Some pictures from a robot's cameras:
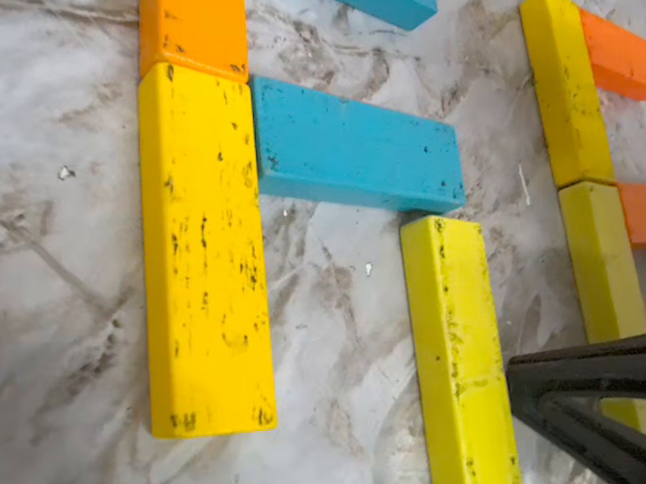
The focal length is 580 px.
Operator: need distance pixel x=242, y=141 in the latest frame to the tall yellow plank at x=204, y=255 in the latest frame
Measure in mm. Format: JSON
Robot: {"estimate_mm": 34}
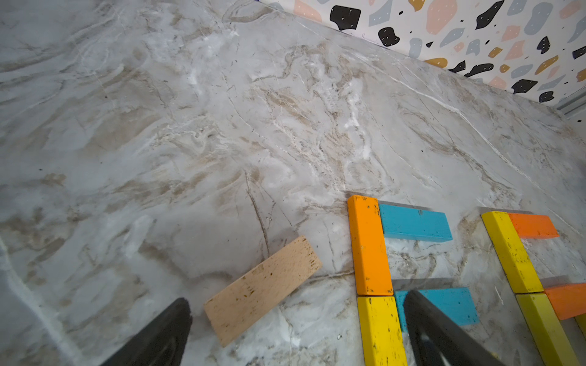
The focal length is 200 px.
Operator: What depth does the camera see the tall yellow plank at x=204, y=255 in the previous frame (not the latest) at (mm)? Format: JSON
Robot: {"estimate_mm": 144}
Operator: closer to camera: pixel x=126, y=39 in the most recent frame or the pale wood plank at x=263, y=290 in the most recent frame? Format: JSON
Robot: {"estimate": "pale wood plank at x=263, y=290 in the most recent frame"}
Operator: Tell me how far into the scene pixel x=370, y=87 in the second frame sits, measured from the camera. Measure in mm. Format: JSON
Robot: {"estimate_mm": 320}
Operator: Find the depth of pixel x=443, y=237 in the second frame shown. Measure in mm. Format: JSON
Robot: {"estimate_mm": 222}
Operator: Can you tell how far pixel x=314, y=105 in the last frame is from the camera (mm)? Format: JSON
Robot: {"estimate_mm": 266}
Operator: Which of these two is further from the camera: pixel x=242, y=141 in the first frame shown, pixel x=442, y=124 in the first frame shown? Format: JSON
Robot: {"estimate": "pixel x=442, y=124 in the first frame shown"}
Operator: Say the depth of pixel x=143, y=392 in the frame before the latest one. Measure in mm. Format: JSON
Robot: {"estimate_mm": 140}
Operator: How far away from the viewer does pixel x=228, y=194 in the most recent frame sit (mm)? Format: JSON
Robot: {"estimate_mm": 187}
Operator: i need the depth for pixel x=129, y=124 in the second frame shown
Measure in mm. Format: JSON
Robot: {"estimate_mm": 186}
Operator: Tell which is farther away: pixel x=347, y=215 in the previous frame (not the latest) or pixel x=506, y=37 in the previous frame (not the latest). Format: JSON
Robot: {"estimate": "pixel x=506, y=37 in the previous frame (not the latest)"}
